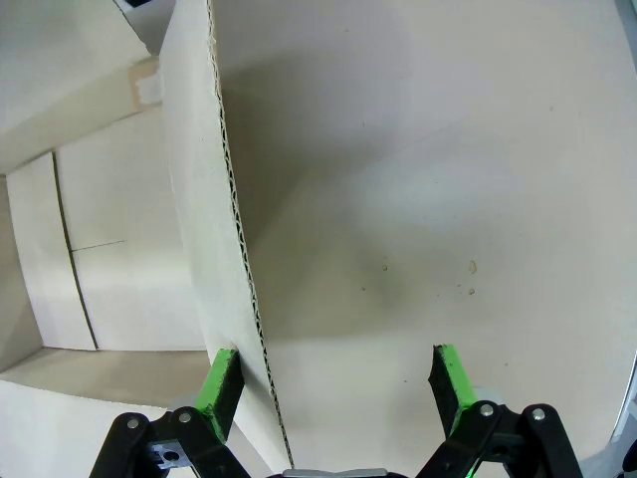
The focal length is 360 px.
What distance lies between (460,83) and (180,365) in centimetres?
36.1

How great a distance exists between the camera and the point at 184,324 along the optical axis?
1.122 ft

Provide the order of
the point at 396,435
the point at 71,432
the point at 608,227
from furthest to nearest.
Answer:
the point at 71,432
the point at 396,435
the point at 608,227

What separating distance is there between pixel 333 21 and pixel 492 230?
0.230 m

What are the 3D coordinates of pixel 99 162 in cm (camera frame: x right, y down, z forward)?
(-23.4, -9.1, 32.5)

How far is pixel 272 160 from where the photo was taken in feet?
0.995

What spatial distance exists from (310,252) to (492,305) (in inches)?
6.78

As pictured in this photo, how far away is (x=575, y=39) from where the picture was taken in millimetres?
239

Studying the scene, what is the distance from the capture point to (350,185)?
0.977 feet

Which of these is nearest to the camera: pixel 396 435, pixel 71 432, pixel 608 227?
pixel 608 227

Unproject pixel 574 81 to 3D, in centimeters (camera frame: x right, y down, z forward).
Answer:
(23.9, -15.6, 24.9)

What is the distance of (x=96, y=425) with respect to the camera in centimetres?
40.3

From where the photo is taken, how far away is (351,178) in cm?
29.7

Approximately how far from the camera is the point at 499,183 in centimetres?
27.9

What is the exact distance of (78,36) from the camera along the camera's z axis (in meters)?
0.159

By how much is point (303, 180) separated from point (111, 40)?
0.623 feet

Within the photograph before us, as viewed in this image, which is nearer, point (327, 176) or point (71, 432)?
point (327, 176)

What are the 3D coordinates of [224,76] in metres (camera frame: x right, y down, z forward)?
(-0.087, -0.157, 0.296)

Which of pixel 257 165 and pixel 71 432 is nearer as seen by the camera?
pixel 257 165

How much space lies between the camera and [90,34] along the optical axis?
162 mm

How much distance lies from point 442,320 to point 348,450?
177 millimetres

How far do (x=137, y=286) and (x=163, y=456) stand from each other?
0.293 m

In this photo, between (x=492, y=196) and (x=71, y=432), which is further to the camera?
(x=71, y=432)
